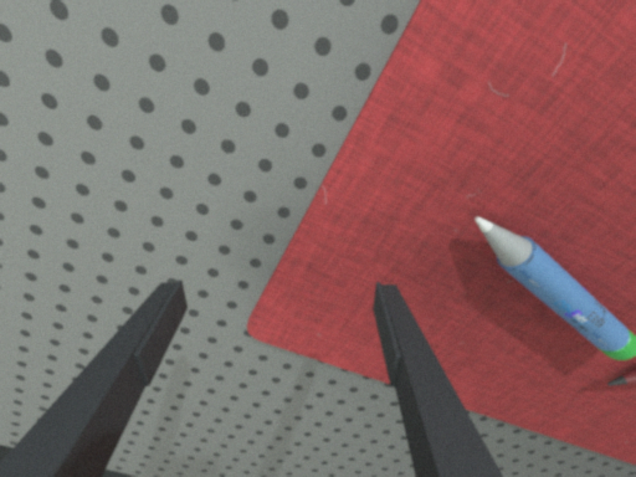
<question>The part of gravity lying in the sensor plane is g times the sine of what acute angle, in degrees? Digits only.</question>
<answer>33</answer>
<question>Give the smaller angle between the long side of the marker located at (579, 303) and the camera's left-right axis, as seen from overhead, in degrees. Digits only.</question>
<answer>39</answer>
